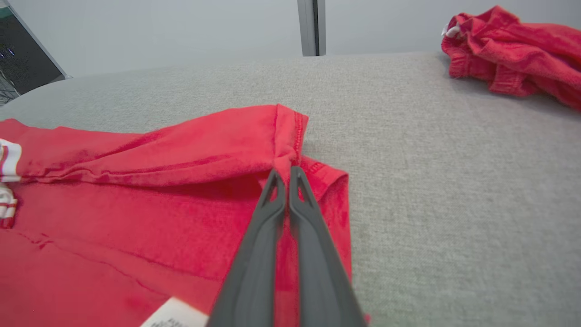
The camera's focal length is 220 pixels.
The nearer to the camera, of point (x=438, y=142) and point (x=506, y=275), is point (x=506, y=275).
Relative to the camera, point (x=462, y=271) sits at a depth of 10.6 centimetres.
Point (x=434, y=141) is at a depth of 16.6 centimetres.
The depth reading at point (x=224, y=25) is 59.9 centimetres.
